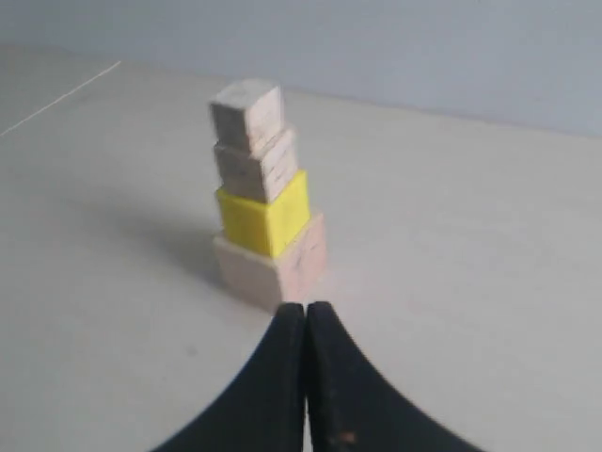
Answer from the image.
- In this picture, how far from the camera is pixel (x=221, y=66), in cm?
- Approximately 88.2 cm.
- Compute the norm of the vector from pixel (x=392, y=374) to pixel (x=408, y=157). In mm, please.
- Looks like 322 mm.
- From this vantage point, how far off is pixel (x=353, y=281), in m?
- Looks like 0.499 m.
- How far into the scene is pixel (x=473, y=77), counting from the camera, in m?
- 0.650 m.
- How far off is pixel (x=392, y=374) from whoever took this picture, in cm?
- Estimated at 41.6 cm.
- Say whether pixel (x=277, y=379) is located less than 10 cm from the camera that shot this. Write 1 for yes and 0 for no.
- 1
